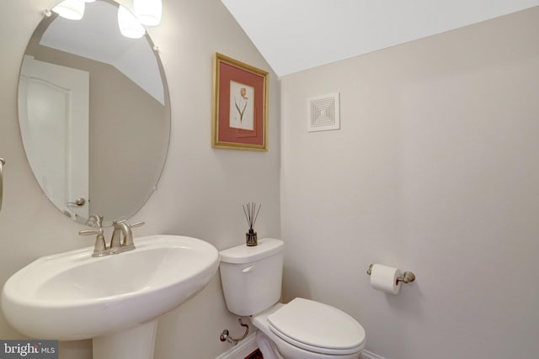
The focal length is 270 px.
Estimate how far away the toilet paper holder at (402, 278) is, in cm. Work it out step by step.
Edges: (367, 269), (414, 280)
Actual size: about 25.5 cm
Size in the image = sqrt((414 - 367)^2 + (280 - 269)^2) = 48 px
Depth = focal length * actual size / size in the image = 270 * 25.5 / 48 = 143.4 cm
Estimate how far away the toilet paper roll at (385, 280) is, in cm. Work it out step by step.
Edges: (369, 275), (400, 275)
Actual size: about 16.6 cm
Size in the image = 400 - 369 = 31 px
Depth = focal length * actual size / size in the image = 270 * 16.6 / 31 = 144.6 cm
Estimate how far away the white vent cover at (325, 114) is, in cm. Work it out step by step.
Edges: (323, 95), (323, 130)
Actual size: about 23.3 cm
Size in the image = 130 - 95 = 35 px
Depth = focal length * actual size / size in the image = 270 * 23.3 / 35 = 179.7 cm
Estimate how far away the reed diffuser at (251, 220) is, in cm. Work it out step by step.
Edges: (251, 202), (251, 246)
Actual size: about 28.5 cm
Size in the image = 246 - 202 = 44 px
Depth = focal length * actual size / size in the image = 270 * 28.5 / 44 = 174.9 cm
